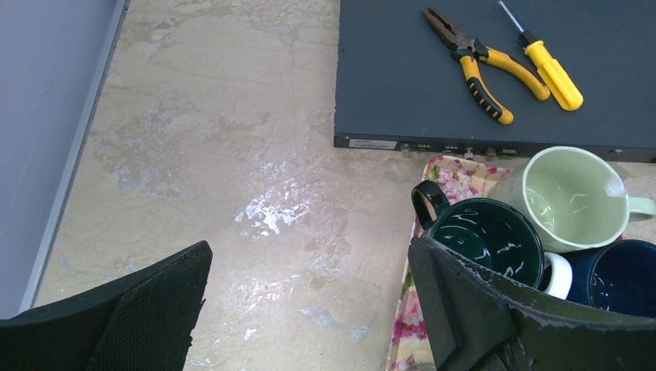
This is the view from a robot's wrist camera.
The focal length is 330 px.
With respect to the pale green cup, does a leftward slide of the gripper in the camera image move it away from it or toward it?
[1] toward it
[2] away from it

2

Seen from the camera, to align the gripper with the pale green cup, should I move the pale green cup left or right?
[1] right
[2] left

2

